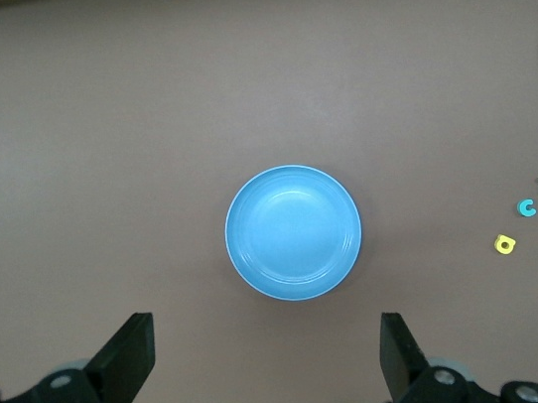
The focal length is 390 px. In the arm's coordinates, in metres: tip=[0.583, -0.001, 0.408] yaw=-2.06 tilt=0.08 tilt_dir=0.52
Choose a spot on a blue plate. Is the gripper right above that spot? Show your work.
Blue plate: at (292, 232)
Going straight down, the gripper lands at: (304, 203)
Offset right in the image ~ -0.018 m
Offset up in the image ~ -0.043 m
Image right, in the arm's axes = (cos(yaw), sin(yaw)) = (cos(-2.06), sin(-2.06)) = (-0.470, -0.883)
Image up, in the arm's axes = (-sin(yaw), cos(yaw)) = (0.883, -0.470)
Move = offset right * image right + offset up * image up = -0.018 * (-0.470, -0.883) + (-0.043) * (0.883, -0.470) = (-0.030, 0.036) m
New position = tip + move = (0.583, -0.001) + (-0.030, 0.036) = (0.553, 0.035) m
Length of the move = sqrt((-0.030)**2 + 0.036**2) = 0.047 m
Lined up (within 0.02 m)? 0.047 >= 0.02, so no
